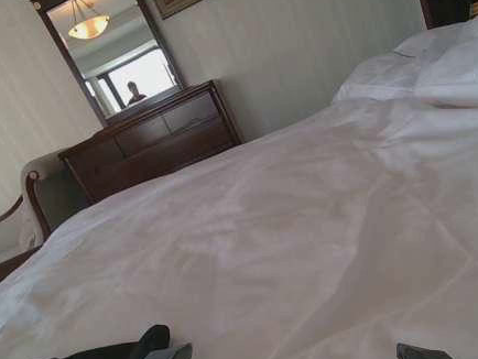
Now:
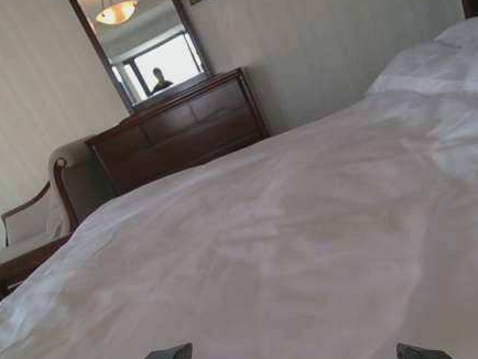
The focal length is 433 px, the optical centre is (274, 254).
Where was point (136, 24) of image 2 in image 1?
[108, 39]
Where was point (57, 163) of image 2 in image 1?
[30, 176]
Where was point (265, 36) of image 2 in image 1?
[237, 50]
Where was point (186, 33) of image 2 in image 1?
[159, 48]
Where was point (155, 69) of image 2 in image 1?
[130, 83]
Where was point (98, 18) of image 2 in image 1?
[70, 32]
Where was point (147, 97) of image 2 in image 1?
[121, 110]
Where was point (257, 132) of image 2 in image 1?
[230, 142]
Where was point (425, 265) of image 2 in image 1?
[362, 246]
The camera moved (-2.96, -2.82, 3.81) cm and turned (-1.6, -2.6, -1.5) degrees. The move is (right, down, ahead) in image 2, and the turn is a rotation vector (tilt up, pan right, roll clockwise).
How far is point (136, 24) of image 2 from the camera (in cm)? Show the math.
Same point in image 1: (108, 39)
Lens distortion: small
Corrected for the turn = (108, 39) rotated by (1.6, 2.6, 1.5) degrees = (134, 23)
Shift in x = 134 − 136 = -2 px, too small to triangulate
Estimated depth ≈ 295.1 cm
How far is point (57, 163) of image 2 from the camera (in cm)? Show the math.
Same point in image 1: (30, 176)
Lens distortion: small
Corrected for the turn = (30, 176) rotated by (1.6, 2.6, 1.5) degrees = (56, 159)
Shift in y = 159 − 163 = -4 px, too small to triangulate
Estimated depth ≈ 264.0 cm
